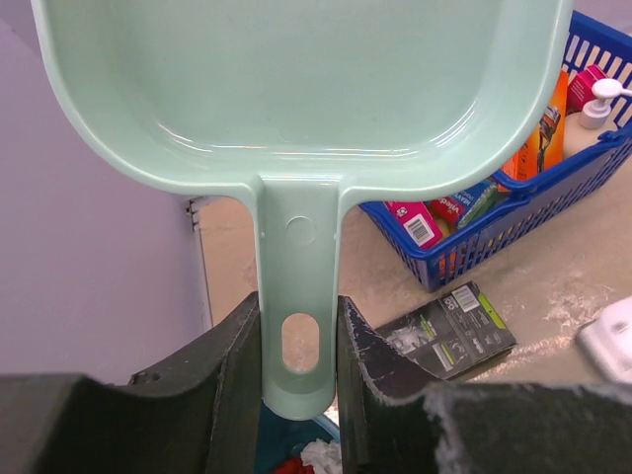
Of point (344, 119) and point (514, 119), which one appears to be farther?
point (344, 119)

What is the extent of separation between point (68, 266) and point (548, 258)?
63.2 centimetres

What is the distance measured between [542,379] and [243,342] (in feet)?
1.719

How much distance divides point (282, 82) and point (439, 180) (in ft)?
0.200

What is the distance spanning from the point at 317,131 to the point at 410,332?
0.426 meters

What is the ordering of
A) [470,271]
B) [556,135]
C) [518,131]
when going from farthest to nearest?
[470,271], [556,135], [518,131]

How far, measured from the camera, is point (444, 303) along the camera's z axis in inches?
20.40

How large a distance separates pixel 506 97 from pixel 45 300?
432 mm

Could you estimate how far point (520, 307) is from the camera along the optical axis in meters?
0.542

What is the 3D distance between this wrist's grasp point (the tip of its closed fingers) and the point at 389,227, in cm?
28.9

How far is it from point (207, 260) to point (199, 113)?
62.4 centimetres

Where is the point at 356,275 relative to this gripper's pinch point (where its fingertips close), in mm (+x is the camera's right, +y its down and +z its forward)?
(65, 33, 484)

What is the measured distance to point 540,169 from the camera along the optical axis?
1.628 feet

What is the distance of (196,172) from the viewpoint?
12.1 centimetres

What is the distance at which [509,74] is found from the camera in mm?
116

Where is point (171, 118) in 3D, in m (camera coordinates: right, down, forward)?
(-0.053, -0.043, 0.135)

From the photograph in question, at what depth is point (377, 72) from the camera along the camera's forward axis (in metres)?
0.125

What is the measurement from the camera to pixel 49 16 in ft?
0.334

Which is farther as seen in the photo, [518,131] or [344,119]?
[344,119]

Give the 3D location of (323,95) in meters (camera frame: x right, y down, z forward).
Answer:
(0.000, -0.049, 0.129)

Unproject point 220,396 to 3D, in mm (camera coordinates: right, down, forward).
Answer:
(-19, 29, 72)

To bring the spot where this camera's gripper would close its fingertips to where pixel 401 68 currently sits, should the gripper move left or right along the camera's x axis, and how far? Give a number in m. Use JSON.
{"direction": "right", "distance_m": 0.034}

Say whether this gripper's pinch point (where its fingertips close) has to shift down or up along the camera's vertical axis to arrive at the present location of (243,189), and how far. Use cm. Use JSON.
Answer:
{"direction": "up", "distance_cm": 3.9}

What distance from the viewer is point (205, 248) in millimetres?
743

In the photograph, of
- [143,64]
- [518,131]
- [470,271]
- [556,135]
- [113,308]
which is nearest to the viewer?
[518,131]

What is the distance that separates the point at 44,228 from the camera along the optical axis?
1.340 feet

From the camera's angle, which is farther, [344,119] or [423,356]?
[423,356]
